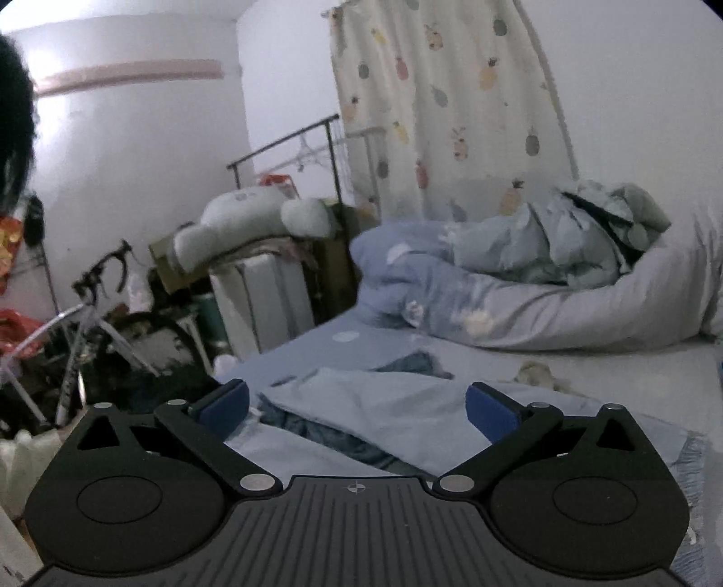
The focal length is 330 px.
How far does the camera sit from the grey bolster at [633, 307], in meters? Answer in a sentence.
The distance from the camera to the grey bolster at [633, 307] is 0.586 m.
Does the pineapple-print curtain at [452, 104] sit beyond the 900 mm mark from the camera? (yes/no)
Yes
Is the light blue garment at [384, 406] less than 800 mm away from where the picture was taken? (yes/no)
Yes
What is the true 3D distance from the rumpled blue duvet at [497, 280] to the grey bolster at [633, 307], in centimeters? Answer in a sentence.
Measured point to point, the rumpled blue duvet at [497, 280] and the grey bolster at [633, 307] are 39.5 cm apart.
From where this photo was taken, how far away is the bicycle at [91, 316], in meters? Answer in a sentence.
From where the picture was taken, the bicycle at [91, 316] is about 1.099 m away.
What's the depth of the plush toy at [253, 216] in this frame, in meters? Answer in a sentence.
The depth of the plush toy at [253, 216] is 1.380 m.
